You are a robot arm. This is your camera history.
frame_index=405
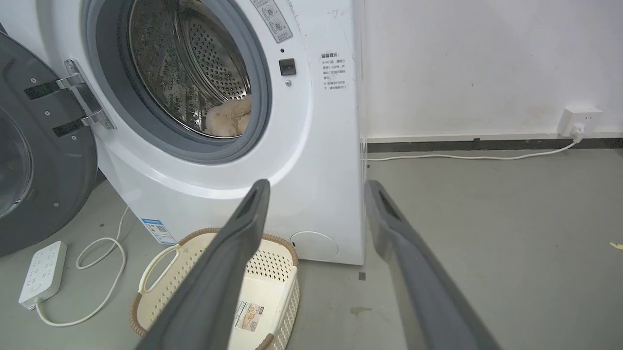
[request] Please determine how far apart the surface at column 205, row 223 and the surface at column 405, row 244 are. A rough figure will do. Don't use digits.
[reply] Sixty centimetres.
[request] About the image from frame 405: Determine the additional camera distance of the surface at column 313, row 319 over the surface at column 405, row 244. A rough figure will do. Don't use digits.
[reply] Forty-three centimetres.
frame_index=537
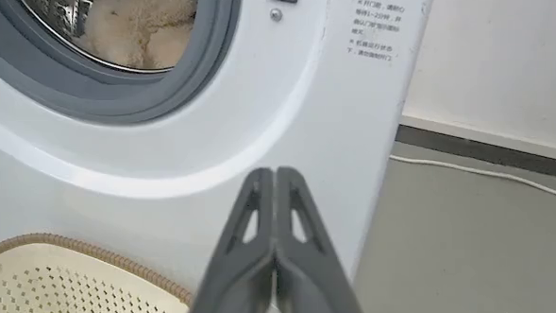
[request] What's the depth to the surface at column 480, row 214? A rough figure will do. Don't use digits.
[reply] Eighty-three centimetres.
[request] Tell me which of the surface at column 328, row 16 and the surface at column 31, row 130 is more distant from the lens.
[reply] The surface at column 31, row 130.
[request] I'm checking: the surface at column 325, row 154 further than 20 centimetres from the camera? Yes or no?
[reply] Yes.
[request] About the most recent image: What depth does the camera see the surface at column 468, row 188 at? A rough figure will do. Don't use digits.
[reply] Eighty-nine centimetres.
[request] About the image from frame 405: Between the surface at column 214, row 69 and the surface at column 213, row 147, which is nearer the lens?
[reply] The surface at column 213, row 147.
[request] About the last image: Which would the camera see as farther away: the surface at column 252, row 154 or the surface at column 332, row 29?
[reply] The surface at column 252, row 154.
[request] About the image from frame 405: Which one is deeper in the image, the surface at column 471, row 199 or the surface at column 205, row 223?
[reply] The surface at column 471, row 199.
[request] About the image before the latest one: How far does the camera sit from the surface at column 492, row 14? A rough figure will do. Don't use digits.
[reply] Sixty-four centimetres.
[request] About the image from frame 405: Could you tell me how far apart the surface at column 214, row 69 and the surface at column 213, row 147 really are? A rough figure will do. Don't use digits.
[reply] Thirty-five centimetres.
